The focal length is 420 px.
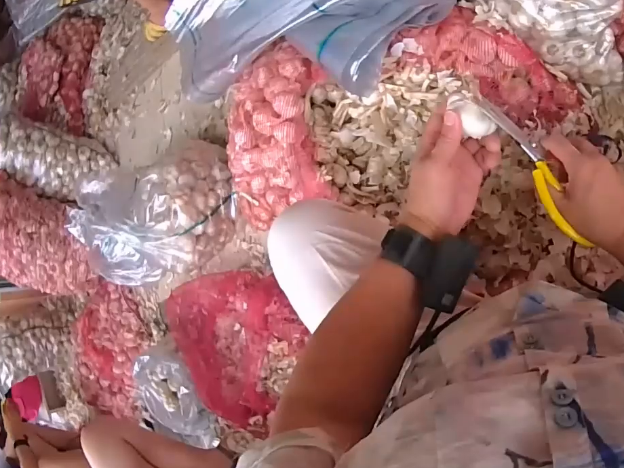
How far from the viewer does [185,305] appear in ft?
4.256

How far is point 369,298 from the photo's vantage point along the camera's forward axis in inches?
14.98

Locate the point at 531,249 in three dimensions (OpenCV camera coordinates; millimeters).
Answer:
(390, 27, 676)

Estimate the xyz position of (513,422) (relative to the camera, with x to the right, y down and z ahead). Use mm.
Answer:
(93, 94, 172)

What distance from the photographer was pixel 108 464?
804mm

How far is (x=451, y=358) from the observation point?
1.000 feet

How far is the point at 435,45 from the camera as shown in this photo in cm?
67.8

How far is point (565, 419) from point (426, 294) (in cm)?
21.6

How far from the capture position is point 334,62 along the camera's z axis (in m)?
0.619

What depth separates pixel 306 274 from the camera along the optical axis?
50.2 cm

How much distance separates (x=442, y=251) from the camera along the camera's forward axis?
359 millimetres

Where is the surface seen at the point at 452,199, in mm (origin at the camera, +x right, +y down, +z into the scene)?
(139, -35, 397)

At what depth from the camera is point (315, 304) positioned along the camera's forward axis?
493 mm
